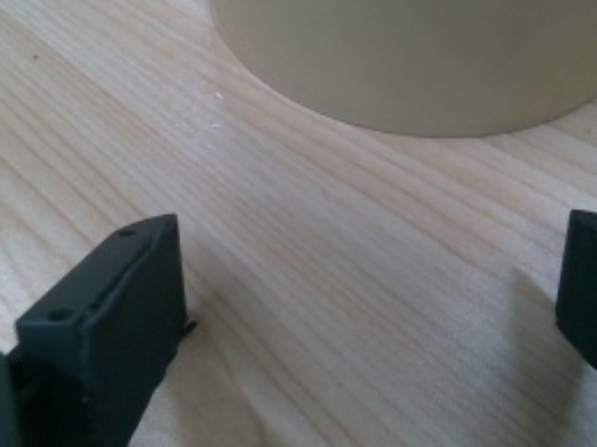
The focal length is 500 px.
Q1. Is the spot at pixel (35, 93) at a shallower depth than the spot at pixel (153, 355)?
A1. No

Q2. What depth would a depth sensor at the camera report for the spot at pixel (123, 197)? Answer in a sentence.
A2. I'd estimate 11.8 cm.

Q3. 20 cm — is the cream container at (452, 21) closer than that to the camera?
A3. Yes

Q4. Find the distance between the spot at pixel (381, 411) and the camera. Tell me briefly.
A4. Looks like 9.4 cm.

Q5. Distance of the spot at pixel (185, 63) from the lens? Answer in a sentence.
A5. That's 13.7 cm.

Q6. I'd like the distance from the camera to the spot at pixel (466, 312). Tell me briefly.
A6. 10.1 cm, roughly.

